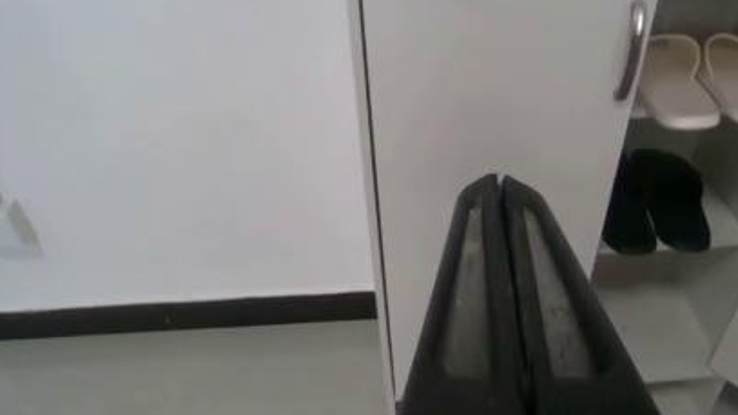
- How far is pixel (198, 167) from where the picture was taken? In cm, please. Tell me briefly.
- From the lens, pixel (198, 167) is about 91.1 cm away.
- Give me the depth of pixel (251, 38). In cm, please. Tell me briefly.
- Measured from the camera, pixel (251, 38) is 78.2 cm away.
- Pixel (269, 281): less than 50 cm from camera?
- no
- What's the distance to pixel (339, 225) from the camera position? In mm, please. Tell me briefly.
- The z-distance from the camera to pixel (339, 225) is 977 mm.
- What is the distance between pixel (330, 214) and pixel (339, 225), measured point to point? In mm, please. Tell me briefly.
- The actual distance between pixel (330, 214) and pixel (339, 225) is close to 26 mm.
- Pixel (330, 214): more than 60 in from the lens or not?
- no
